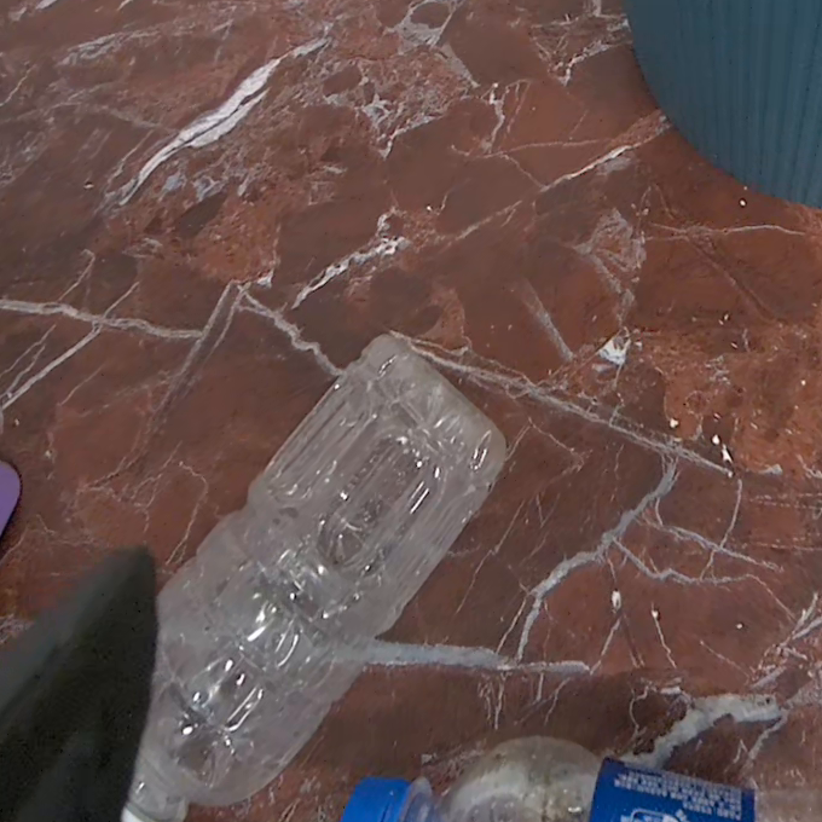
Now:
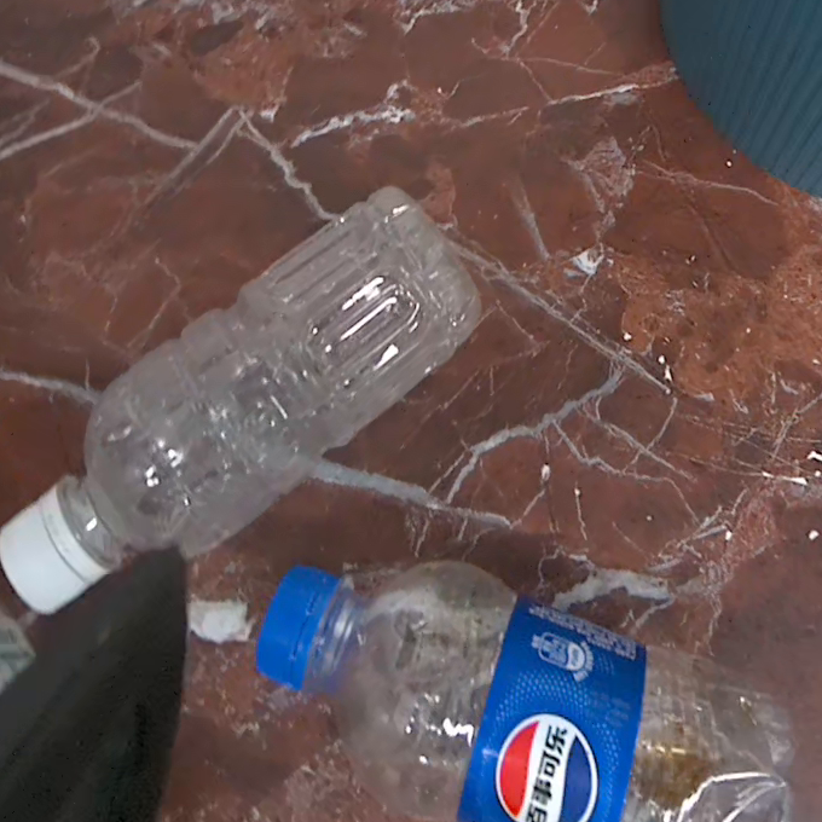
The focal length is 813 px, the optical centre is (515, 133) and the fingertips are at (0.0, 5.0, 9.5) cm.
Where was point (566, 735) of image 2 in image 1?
out of view
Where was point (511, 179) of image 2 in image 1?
[518, 282]
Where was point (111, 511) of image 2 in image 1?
[157, 768]
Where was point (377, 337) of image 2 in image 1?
[392, 508]
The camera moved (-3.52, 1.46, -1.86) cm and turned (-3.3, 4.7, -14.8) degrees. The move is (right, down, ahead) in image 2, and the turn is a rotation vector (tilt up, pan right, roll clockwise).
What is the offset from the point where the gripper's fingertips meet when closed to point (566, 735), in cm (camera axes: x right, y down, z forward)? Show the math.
Match in image 1: out of view, so can't triangulate
Depth ≈ 21.7 cm
Right of the camera ≈ 1.4 cm
Down from the camera ≈ 15.1 cm
Offset = (right, down, depth) − fingertips = (1.4, 15.1, 21.7) − (0.0, 5.0, 9.5) = (1.4, 10.1, 12.2) cm
Between the fingers? no
